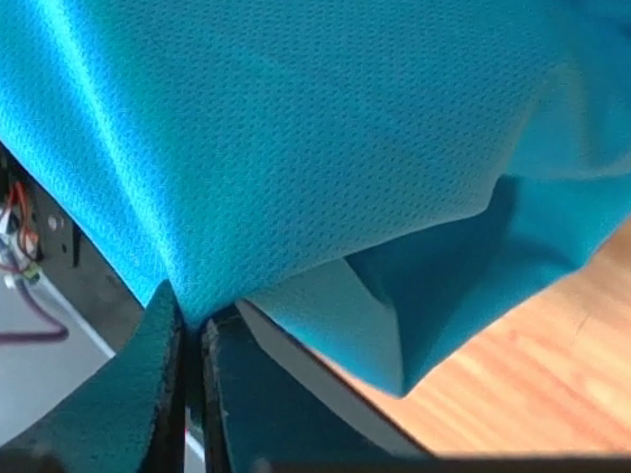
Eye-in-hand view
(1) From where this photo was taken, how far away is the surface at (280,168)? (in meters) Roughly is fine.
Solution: Looks like 0.14 meters.
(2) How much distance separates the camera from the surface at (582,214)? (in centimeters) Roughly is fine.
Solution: Approximately 24 centimeters.
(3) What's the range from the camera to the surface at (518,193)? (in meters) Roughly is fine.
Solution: Around 0.25 meters.
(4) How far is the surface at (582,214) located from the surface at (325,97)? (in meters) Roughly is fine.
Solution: Just about 0.12 meters.
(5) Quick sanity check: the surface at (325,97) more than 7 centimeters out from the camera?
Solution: yes
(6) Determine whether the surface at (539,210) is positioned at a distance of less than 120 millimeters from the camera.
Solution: no
